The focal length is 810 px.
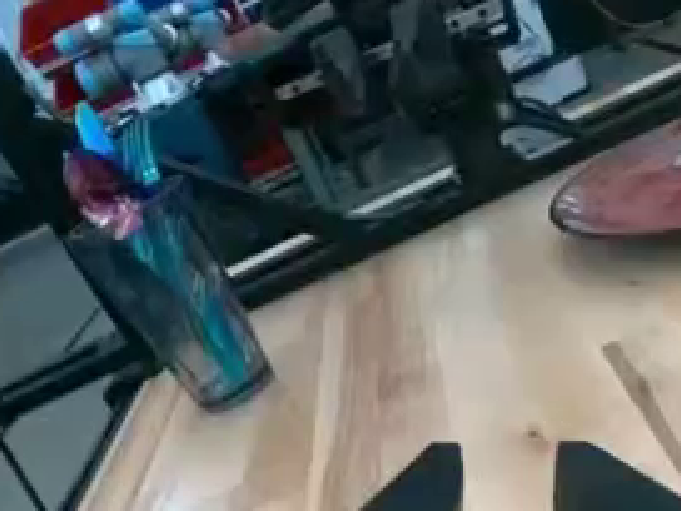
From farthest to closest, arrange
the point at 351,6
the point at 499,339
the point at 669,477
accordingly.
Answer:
the point at 351,6
the point at 499,339
the point at 669,477

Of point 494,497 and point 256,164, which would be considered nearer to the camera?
point 494,497

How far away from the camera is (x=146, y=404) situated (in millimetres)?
680

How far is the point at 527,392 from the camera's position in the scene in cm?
42.6

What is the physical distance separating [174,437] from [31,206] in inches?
12.96

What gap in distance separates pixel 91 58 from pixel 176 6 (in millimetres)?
452

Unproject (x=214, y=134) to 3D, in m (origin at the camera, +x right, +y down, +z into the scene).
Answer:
(-0.433, -0.418, 2.956)

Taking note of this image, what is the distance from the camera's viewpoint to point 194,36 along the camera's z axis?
3128 millimetres

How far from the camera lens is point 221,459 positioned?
1.721 ft

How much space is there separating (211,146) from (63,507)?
2.447 metres

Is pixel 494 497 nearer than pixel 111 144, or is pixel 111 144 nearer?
pixel 494 497

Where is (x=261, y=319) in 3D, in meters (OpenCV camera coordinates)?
(-0.070, 0.059, 0.744)

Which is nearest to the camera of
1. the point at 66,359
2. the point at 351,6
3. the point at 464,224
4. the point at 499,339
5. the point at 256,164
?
the point at 499,339

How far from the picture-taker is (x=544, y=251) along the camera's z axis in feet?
1.913

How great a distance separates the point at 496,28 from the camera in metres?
0.603

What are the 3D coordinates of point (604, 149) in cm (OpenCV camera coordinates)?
(24.2, -9.7, 72.9)

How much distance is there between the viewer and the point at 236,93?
119.51 inches

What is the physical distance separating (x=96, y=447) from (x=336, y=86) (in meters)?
0.342

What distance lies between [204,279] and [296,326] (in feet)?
0.390

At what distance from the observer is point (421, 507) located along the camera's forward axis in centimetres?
7.9

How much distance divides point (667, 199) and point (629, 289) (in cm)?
11.1

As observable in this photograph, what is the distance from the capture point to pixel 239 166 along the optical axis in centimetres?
301.9
